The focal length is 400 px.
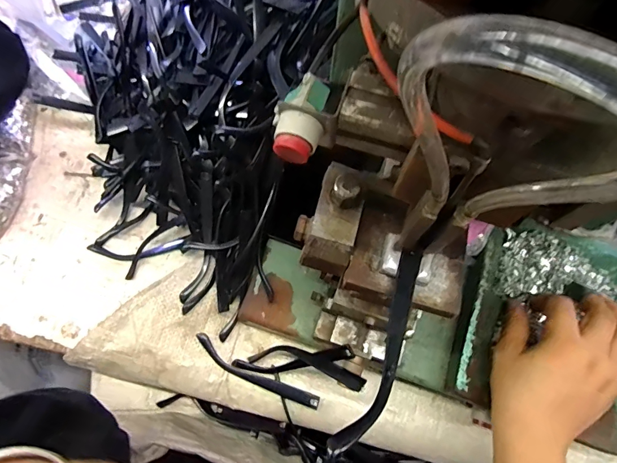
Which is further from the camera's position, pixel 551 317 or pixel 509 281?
pixel 509 281

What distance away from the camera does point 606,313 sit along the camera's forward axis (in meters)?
0.356

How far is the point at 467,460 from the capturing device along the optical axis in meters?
0.425

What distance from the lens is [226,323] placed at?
0.451 m

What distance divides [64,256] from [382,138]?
0.451 m

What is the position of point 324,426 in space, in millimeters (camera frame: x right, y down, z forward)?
(16, 206, 427)

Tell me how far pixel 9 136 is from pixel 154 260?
267mm

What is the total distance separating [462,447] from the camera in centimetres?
42.8

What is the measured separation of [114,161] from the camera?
0.542 m

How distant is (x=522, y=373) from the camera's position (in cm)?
33.7

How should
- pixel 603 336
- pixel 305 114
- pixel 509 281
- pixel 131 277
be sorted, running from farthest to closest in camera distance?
1. pixel 131 277
2. pixel 509 281
3. pixel 603 336
4. pixel 305 114

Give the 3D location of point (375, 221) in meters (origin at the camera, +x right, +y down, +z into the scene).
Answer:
(0.048, -0.007, 0.291)

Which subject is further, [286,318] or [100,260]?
[100,260]

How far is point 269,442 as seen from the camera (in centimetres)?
49.2

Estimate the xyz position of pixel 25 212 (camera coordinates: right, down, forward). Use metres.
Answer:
(-0.364, -0.025, 0.519)

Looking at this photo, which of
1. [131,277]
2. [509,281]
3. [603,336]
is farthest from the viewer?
[131,277]

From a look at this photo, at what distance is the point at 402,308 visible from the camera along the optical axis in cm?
25.2

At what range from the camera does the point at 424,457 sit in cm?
42.6

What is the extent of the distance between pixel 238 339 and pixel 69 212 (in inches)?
11.04

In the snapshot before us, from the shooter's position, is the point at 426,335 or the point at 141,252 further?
the point at 141,252

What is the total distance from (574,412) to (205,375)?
0.341 metres

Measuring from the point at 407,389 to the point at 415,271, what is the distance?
234 millimetres

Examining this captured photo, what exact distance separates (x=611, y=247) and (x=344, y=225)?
0.361m
